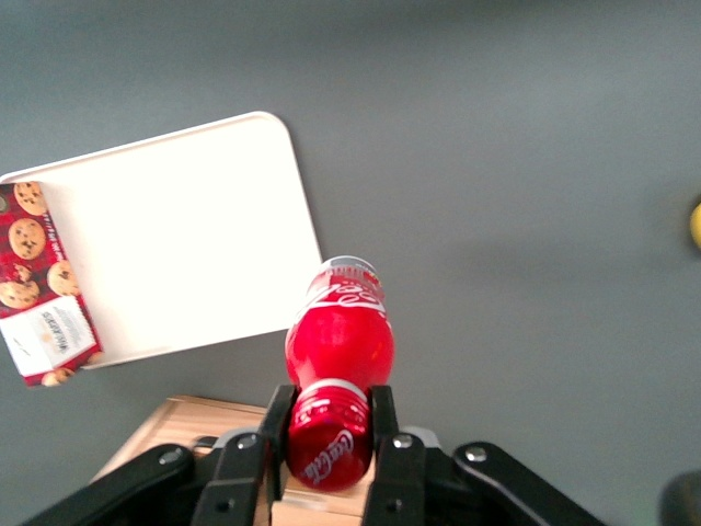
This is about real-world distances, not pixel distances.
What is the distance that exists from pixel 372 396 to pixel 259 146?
1.362 ft

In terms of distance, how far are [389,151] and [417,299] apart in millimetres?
187

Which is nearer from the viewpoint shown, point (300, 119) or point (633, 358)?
point (300, 119)

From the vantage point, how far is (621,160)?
496mm

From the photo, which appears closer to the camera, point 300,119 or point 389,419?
point 389,419

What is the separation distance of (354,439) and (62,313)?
515 millimetres

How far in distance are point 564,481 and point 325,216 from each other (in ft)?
1.68

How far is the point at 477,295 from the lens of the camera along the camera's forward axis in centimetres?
53.7

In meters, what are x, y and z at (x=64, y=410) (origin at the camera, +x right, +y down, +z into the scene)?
(-0.406, 0.204, 0.582)

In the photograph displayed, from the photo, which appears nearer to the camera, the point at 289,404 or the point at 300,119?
the point at 289,404

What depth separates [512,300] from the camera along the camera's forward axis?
1.768 feet

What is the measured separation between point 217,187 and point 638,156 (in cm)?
50.1

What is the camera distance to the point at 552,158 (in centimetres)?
49.6

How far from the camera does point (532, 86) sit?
47.7cm

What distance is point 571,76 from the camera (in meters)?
0.47

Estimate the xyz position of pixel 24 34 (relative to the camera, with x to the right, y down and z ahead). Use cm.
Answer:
(-36.8, -25.5, 46.7)

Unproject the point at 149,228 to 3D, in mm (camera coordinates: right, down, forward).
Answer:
(-253, -43, 517)

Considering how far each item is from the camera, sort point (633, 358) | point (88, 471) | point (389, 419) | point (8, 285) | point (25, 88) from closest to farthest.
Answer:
point (389, 419), point (8, 285), point (25, 88), point (633, 358), point (88, 471)

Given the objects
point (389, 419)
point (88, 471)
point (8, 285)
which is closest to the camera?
point (389, 419)

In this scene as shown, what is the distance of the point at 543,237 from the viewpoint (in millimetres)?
519

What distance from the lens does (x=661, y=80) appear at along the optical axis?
475 mm

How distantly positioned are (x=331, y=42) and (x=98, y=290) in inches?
16.47

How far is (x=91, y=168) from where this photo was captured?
0.50 meters
